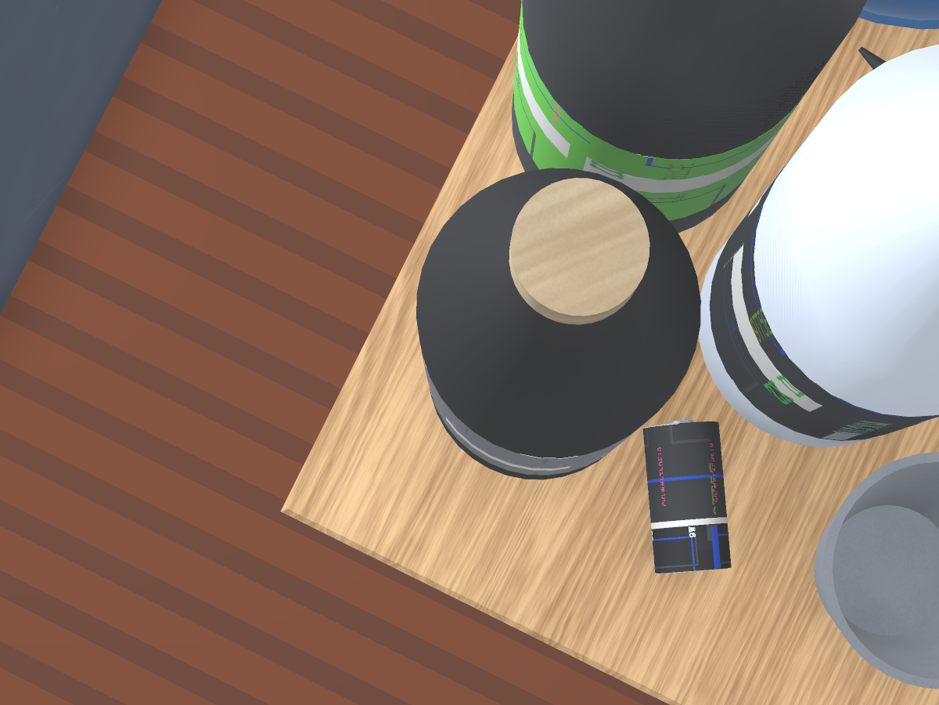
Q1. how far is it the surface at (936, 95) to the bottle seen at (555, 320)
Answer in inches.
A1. 4.3 inches.

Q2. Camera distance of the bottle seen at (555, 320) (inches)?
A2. 19.6 inches.

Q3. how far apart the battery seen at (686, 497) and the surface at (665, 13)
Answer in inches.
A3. 10.1 inches.

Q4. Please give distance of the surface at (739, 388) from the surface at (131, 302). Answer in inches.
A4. 31.1 inches.

